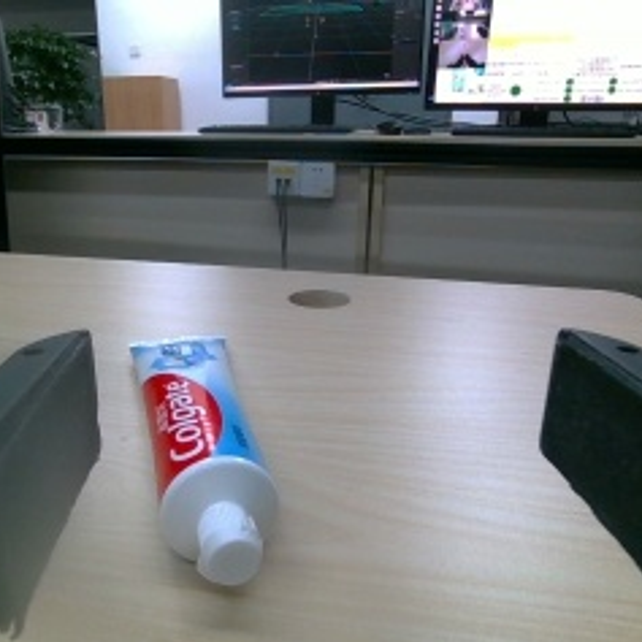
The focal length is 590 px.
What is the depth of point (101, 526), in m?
0.21
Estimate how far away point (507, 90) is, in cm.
159.2
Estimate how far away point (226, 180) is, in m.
1.53
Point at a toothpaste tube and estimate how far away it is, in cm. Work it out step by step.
Position in the image: (212, 478)
Edge pixels: (156, 469), (257, 452)
Span in the image = sqrt((257 - 156)**2 + (469 - 452)**2) = 102 px
True span ~ 3.4 cm
Distance = focal length * true span / span in the image = 590 * 3.4 / 102 = 19.7 cm
